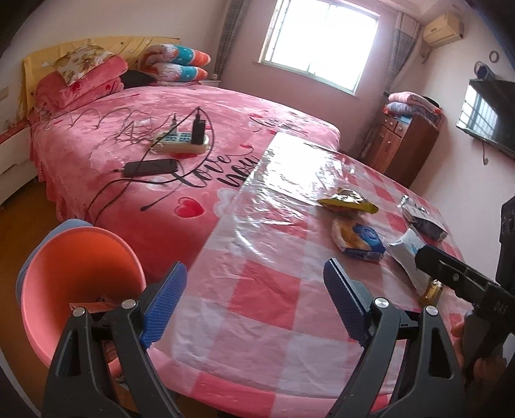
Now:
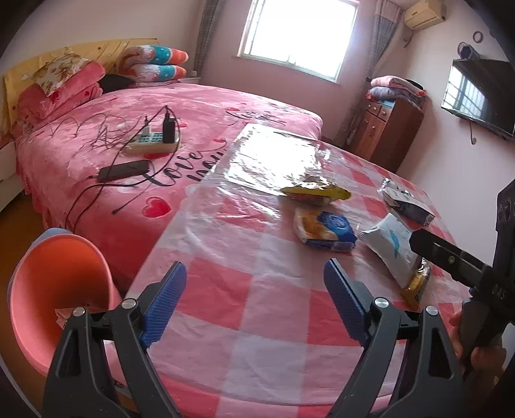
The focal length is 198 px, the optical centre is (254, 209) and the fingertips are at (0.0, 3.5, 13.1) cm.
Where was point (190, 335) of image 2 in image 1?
[247, 336]
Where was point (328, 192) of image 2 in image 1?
[363, 206]
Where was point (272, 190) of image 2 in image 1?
[309, 200]
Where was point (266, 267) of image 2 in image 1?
[312, 272]
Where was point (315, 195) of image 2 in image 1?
[351, 208]
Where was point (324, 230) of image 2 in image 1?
[359, 241]
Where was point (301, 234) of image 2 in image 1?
[340, 243]
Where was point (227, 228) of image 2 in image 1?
[274, 233]
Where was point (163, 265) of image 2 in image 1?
[216, 267]
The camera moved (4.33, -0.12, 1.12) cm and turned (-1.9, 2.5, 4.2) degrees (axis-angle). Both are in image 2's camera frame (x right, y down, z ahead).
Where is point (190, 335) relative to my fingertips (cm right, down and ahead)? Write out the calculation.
In image 1: (247, 336)
Lens distortion: too large to triangulate
Estimated depth ≈ 11.8 cm
Right of the camera ≈ -4.7 cm
Down from the camera ≈ 9.3 cm
Offset = (right, down, depth) - fingertips = (-4.7, 9.3, 11.8) - (0.0, 3.5, 13.1) = (-4.7, 5.8, -1.3) cm
Between the fingers? no
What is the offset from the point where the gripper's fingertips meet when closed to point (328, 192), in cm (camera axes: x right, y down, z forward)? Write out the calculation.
In image 1: (363, 206)
Lens distortion: too large to triangulate
Estimated depth ≈ 21.9 cm
Right of the camera ≈ 8.6 cm
Down from the camera ≈ -2.0 cm
Offset = (right, down, depth) - fingertips = (8.6, -2.0, 21.9) - (0.0, 3.5, 13.1) = (8.6, -5.5, 8.8) cm
Between the fingers? no
